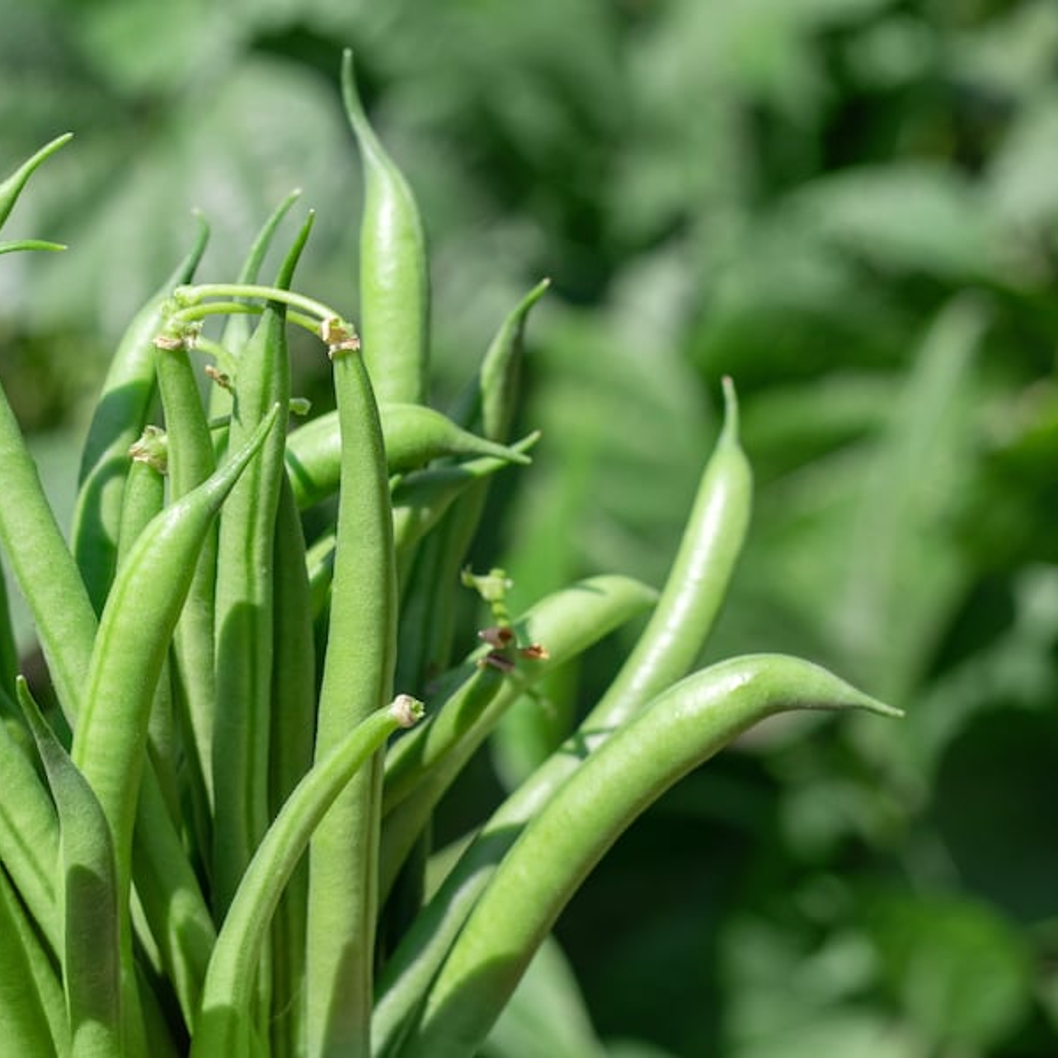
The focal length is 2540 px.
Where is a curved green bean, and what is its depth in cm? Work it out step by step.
Pixel: (247, 598)
Endpoints: (221, 910), (311, 212)
Span in the image = sqrt((311 - 221)^2 + (910 - 212)^2) = 704 px
Actual span ≈ 9.5 cm
Depth = focal length * actual span / span in the image = 2540 * 9.5 / 704 = 34.3 cm
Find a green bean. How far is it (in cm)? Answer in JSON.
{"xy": [39, 552], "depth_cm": 34.5}
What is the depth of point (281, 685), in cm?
35.3
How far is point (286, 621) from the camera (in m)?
0.350
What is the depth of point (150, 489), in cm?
34.9
